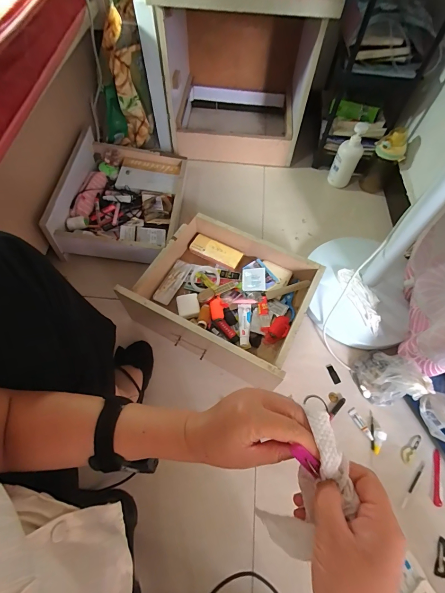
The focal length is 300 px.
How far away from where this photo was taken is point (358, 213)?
102.3cm

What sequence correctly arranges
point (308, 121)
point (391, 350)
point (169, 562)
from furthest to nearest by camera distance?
point (308, 121) → point (391, 350) → point (169, 562)

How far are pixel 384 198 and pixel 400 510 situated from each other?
87.2cm

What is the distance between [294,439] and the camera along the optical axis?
254 mm

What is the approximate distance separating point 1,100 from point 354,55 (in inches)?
32.19

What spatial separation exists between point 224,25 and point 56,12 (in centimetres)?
49.8

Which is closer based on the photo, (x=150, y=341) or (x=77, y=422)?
(x=77, y=422)

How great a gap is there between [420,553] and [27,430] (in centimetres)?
71.7

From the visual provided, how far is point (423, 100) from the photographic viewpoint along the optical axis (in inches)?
35.02

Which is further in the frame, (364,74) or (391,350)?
(364,74)

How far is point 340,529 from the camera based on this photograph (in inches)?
8.73

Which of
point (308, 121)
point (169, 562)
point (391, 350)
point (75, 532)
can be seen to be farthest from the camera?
point (308, 121)

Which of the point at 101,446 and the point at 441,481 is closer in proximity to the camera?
the point at 101,446

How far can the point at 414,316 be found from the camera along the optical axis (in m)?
0.708

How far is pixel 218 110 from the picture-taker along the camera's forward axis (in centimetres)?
122.2

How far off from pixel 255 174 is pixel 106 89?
20.63 inches

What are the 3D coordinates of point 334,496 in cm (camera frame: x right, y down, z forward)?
(8.8, 15.8, 23.6)

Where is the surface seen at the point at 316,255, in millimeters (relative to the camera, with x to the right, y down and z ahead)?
(263, -116, 836)

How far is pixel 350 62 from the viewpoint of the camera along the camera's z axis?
2.625ft

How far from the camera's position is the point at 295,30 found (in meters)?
0.987

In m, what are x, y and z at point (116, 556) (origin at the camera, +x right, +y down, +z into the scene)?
(-0.117, 0.288, 0.330)

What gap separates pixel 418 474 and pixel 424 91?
3.401 ft

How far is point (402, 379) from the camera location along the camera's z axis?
628mm
